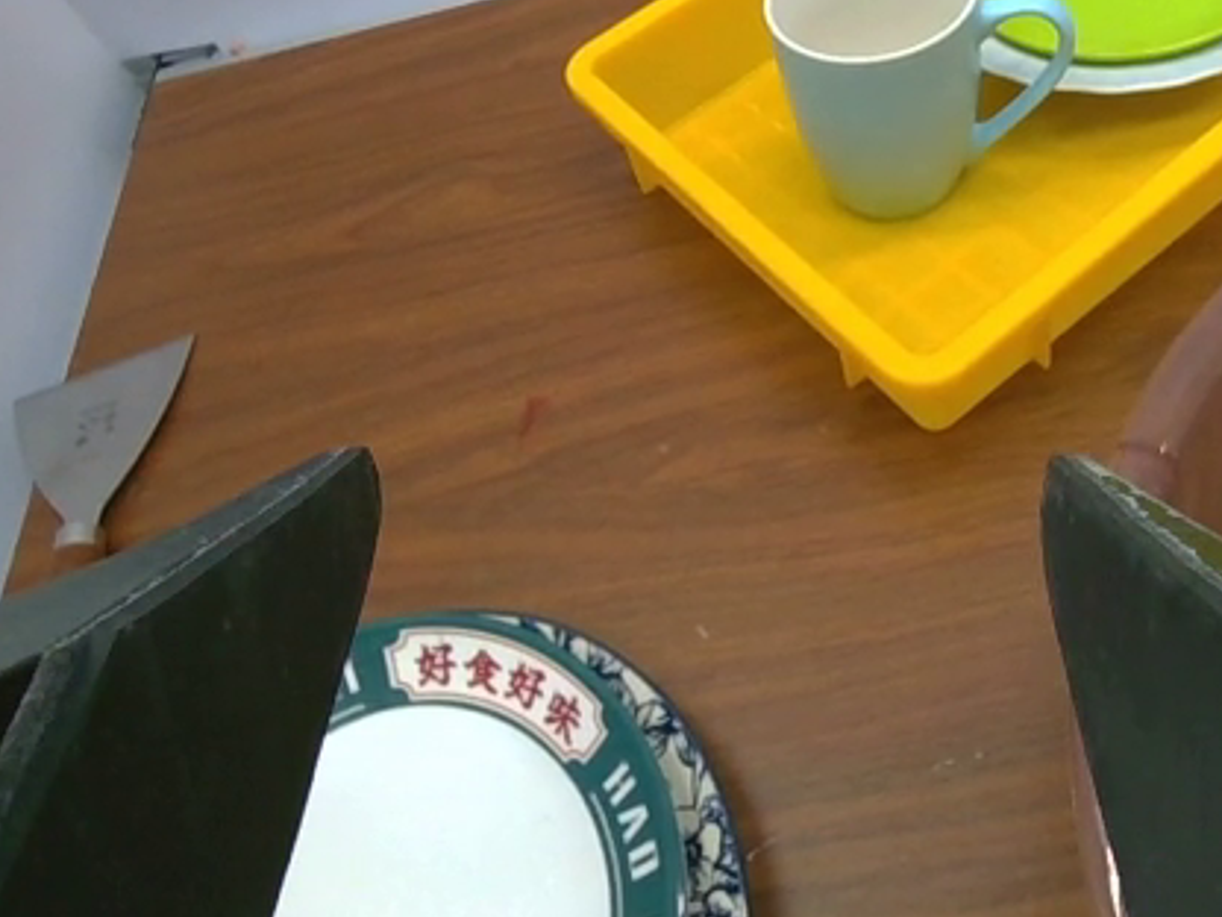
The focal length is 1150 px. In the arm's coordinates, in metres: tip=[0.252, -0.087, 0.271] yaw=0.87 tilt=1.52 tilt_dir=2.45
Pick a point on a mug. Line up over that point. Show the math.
Mug: at (876, 16)
Going straight down, the gripper lands at: (901, 900)
Gap right in the picture ≈ 0.024 m (as if seen from straight overhead; perspective puts the point's pixel left of the landing spot)
Gap up in the picture ≈ 0.311 m
Picture right, in the arm's axes = (cos(yaw), sin(yaw)) = (cos(0.87), sin(0.87)) = (0.645, 0.764)
Picture up, in the arm's axes = (-sin(yaw), cos(yaw)) = (-0.764, 0.645)
Move = gap right × picture right + gap up × picture up = 0.024 × (0.645, 0.764) + 0.311 × (-0.764, 0.645) = (-0.222, 0.219) m
Target = tip + move = (0.252, -0.087) + (-0.222, 0.219) = (0.030, 0.132) m
Distance to move = √((-0.222)² + 0.219²) = 0.312 m
Lined up to begin with (within 0.02 m)? 0.312 ≥ 0.02, so no
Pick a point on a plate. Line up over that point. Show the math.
Plate: at (492, 839)
Going straight down, the gripper lands at: (901, 900)
Gap right in the picture ≈ -0.128 m
Gap up in the picture ≈ 0.020 m
Picture right, in the arm's axes = (cos(yaw), sin(yaw)) = (cos(0.87), sin(0.87)) = (0.645, 0.764)
Picture up, in the arm's axes = (-sin(yaw), cos(yaw)) = (-0.764, 0.645)
Move = gap right × picture right + gap up × picture up = -0.128 × (0.645, 0.764) + 0.020 × (-0.764, 0.645) = (-0.098, -0.085) m
Target = tip + move = (0.252, -0.087) + (-0.098, -0.085) = (0.154, -0.172) m
Distance to move = √((-0.098)² + (-0.085)²) = 0.130 m
Lined up to begin with (within 0.02 m)? 0.130 ≥ 0.02, so no
